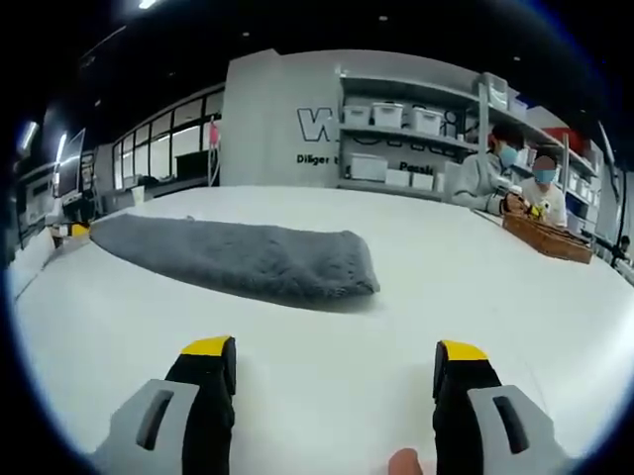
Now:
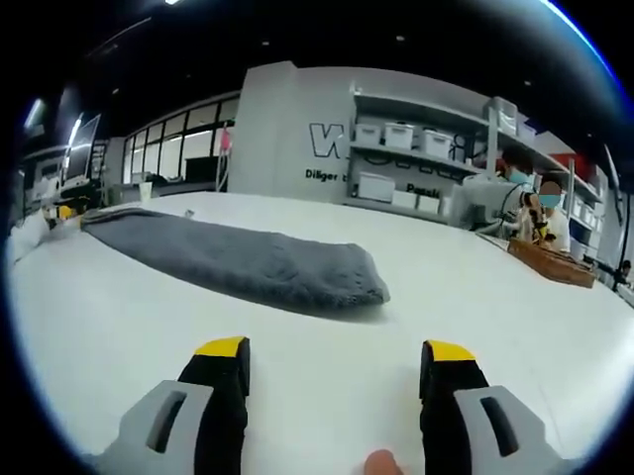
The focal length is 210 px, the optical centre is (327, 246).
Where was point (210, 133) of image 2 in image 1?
[198, 128]
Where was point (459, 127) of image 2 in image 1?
[449, 103]
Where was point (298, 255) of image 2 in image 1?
[290, 248]
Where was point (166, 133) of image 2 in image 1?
[154, 133]
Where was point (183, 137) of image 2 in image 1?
[171, 135]
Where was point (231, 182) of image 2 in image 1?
[223, 175]
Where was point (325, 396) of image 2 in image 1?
[319, 384]
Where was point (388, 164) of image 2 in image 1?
[379, 144]
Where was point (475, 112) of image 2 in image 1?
[464, 88]
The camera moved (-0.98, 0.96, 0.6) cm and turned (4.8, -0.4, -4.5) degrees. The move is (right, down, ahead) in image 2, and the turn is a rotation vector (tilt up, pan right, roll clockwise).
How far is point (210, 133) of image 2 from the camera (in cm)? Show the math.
Same point in image 1: (198, 128)
Lens distortion: too large to triangulate
Estimated depth: about 328.3 cm
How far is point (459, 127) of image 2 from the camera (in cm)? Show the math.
Same point in image 1: (449, 103)
Lens distortion: too large to triangulate
Estimated depth: about 184.6 cm
